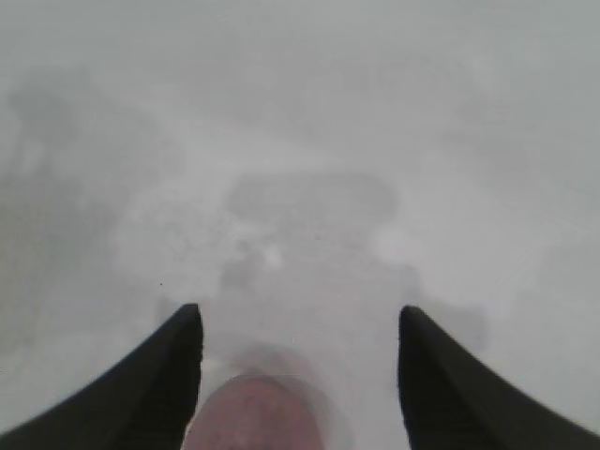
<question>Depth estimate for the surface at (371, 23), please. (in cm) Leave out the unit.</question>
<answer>25.7</answer>
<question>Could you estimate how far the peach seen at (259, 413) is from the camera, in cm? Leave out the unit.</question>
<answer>21.1</answer>
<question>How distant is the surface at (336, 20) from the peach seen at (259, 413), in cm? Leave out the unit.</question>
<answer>20.0</answer>
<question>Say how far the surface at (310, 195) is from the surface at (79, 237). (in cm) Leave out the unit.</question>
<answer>12.3</answer>
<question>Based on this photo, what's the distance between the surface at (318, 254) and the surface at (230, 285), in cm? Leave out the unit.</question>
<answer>4.8</answer>
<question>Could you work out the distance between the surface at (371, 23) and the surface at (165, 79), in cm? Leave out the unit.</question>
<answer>11.4</answer>
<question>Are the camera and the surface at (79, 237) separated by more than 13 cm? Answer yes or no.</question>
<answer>yes</answer>
